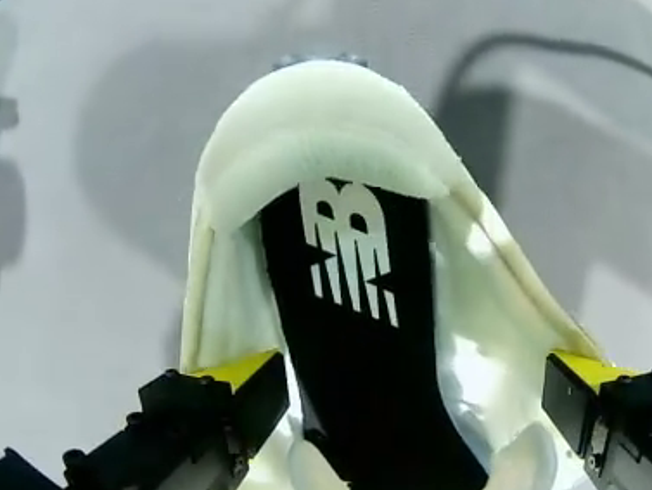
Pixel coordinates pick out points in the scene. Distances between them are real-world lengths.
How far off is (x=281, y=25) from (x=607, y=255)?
228 millimetres

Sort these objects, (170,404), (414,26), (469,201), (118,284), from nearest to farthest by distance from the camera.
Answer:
(170,404) → (469,201) → (414,26) → (118,284)

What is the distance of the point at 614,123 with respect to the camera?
6.38 inches

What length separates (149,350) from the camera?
0.610 feet

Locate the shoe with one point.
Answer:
(308, 139)

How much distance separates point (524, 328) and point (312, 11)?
0.577 ft

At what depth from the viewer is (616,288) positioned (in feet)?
0.568

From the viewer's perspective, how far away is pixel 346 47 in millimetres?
165

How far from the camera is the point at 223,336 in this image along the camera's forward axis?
0.103m

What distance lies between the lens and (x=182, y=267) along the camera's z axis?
7.10 inches

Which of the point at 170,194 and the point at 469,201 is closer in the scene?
the point at 469,201

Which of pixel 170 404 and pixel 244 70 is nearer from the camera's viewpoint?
pixel 170 404

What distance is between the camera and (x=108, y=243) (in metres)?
0.180

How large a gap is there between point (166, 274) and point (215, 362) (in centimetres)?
9.6

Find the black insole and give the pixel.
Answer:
[360,348]

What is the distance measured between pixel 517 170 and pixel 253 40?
155 mm

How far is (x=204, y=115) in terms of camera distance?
0.172 meters

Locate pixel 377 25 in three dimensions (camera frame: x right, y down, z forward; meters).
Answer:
(0.021, -0.112, 0.163)

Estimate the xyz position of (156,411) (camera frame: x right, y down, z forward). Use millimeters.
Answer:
(-40, 37, 71)
